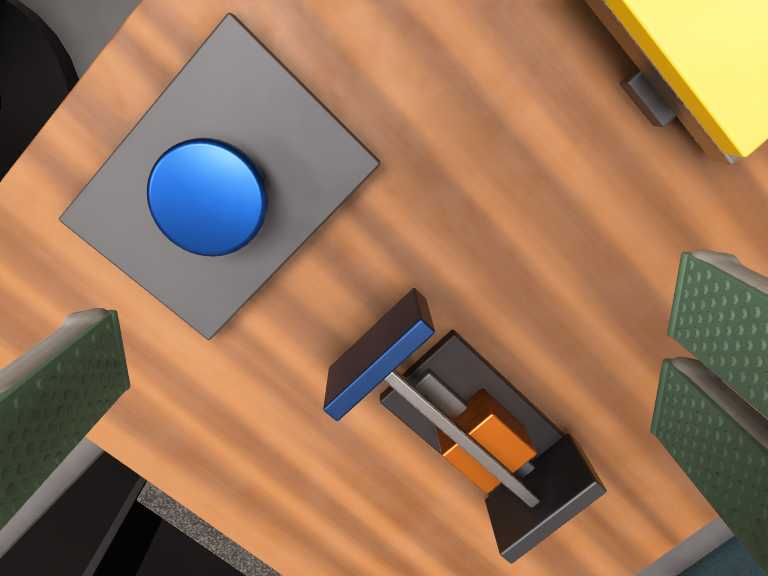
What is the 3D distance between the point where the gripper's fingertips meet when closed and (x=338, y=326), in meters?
0.26

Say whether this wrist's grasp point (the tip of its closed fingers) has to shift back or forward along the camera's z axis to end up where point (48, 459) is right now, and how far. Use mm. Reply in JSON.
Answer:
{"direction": "back", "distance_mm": 38}

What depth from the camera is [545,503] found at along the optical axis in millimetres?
416

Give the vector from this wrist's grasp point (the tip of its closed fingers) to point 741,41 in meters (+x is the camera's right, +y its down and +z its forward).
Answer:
(0.166, -0.135, 0.096)

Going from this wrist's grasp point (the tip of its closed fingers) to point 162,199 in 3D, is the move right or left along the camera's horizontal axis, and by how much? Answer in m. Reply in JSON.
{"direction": "left", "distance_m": 0.139}

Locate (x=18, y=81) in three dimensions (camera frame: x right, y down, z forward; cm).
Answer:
(-62.0, -35.1, 97.1)

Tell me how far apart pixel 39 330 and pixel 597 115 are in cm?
42.7

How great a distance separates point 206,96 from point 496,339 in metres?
0.27

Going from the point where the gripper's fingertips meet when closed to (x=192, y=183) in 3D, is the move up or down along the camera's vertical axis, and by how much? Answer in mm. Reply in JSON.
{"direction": "up", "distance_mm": 82}

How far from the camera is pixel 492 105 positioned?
1.244 ft

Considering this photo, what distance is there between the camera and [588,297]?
0.43 m

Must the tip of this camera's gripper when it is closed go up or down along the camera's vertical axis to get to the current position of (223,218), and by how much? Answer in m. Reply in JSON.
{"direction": "up", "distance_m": 0.062}

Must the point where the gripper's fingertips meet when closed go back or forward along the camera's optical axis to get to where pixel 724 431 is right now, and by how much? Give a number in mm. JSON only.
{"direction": "back", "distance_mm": 30}

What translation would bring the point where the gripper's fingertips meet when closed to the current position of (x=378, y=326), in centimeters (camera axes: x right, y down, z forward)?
(-0.7, 0.9, 22.9)

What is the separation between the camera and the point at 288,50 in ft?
1.20

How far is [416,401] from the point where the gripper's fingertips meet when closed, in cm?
22.3

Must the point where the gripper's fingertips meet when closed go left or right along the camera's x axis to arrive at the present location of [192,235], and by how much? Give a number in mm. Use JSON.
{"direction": "left", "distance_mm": 124}

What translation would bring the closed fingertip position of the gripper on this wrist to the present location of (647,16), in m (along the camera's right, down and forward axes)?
(0.120, -0.145, 0.091)

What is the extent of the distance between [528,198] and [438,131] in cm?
7.9

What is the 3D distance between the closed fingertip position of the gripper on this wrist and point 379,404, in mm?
288
